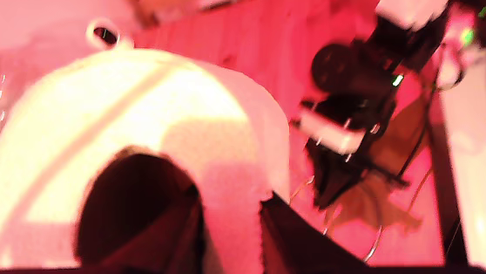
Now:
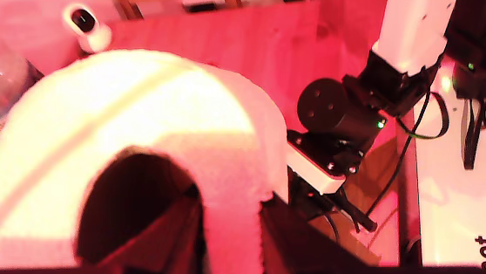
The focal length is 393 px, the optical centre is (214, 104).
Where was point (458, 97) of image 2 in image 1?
[480, 47]
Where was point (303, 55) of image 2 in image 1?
[318, 33]
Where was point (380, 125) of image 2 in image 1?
[396, 81]
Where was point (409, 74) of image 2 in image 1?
[417, 27]
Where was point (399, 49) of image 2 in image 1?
[401, 5]
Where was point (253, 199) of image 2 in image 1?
moved
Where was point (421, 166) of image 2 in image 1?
[451, 123]
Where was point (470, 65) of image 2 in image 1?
[484, 9]
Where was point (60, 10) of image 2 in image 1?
[83, 29]
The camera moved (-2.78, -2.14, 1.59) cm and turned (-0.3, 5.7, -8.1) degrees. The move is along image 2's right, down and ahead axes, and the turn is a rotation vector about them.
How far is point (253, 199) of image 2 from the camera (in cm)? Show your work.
Match in image 1: it moved, so can't triangulate
Depth by eye ≈ 10.5 cm
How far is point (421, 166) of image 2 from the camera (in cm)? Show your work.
Match in image 1: (451, 123)
Lens distortion: small
Corrected for the turn = (451, 123) rotated by (0.3, -5.7, 8.1) degrees = (396, 149)
Shift in x = 396 - 421 = -25 px
Pixels from centre = 396 - 214 = 182 px
Depth = (focal length * move right - pixels from centre * move ahead) / shift = (393 * (-2.78) - 182 * 1.59) / (-25) = (-1092.54 - 289.38) / (-25) = -1381.92 / (-25) = 55.3 cm
